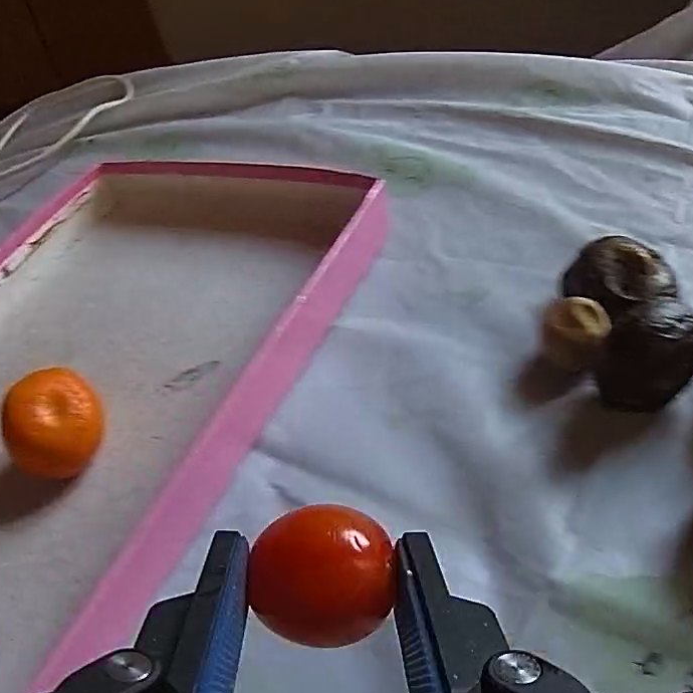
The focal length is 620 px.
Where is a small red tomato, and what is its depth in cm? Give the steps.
Pixel: (324, 562)
Edges: (320, 505), (320, 646)
Size in the image = 646 − 505 = 141 px
Real size ≈ 2.7 cm
Depth = focal length × real size ÷ size in the image = 620 × 2.7 ÷ 141 = 11.9 cm
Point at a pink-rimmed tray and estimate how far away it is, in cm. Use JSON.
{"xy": [191, 286], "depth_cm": 28.4}
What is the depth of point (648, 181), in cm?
27.8
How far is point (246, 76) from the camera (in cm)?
43.0
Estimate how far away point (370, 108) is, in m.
0.376
